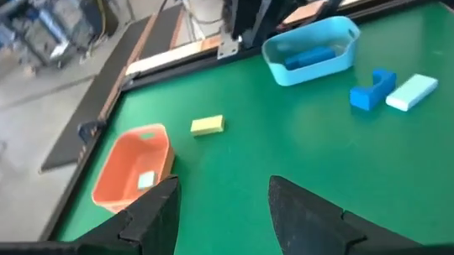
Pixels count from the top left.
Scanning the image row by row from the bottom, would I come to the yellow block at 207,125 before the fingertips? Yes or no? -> No.
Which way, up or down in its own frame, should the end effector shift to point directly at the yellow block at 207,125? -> Down.
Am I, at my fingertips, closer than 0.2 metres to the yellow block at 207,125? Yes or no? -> No.
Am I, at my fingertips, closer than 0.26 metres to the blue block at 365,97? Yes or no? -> No.
